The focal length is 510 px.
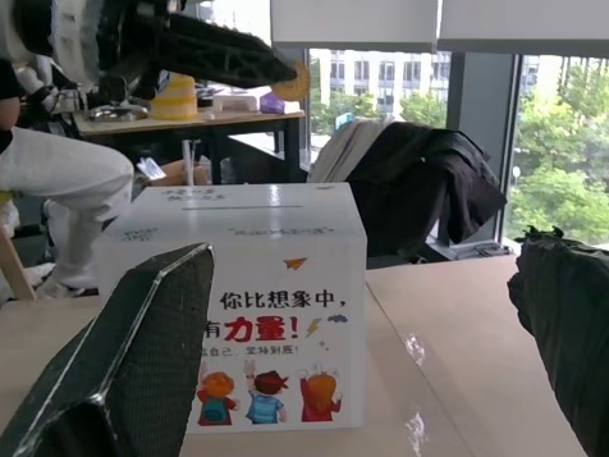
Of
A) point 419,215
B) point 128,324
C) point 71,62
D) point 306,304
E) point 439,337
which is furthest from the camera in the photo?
point 419,215

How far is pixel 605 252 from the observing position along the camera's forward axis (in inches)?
3.17

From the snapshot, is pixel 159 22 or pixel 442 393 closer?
pixel 159 22

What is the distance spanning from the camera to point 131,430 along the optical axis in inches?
2.57

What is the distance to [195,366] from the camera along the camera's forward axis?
3.62 inches

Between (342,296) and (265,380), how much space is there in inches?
3.27

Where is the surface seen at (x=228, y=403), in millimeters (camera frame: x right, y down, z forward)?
(-54, 124, 364)

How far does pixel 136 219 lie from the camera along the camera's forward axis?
35.4 centimetres

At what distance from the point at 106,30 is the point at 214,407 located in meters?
0.255

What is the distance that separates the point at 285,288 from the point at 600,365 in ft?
0.858

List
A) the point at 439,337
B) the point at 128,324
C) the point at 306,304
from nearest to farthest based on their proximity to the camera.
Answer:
the point at 128,324 → the point at 306,304 → the point at 439,337

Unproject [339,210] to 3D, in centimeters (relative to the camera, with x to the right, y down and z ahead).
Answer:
(2.4, -1.2, 36.4)

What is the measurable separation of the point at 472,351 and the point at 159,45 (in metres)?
0.354

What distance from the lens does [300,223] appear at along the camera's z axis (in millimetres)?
337

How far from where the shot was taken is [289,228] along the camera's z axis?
1.085 feet

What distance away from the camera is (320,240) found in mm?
315

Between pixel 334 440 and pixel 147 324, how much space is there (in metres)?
0.326

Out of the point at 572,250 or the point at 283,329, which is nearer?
the point at 572,250

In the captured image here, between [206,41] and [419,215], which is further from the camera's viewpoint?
[419,215]

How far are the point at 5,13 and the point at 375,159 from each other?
71.6 centimetres

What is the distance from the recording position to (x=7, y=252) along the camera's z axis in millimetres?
1034

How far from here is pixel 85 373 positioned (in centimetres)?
6.3

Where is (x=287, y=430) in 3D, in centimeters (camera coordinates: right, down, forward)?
(-1.3, 14.7, 37.4)
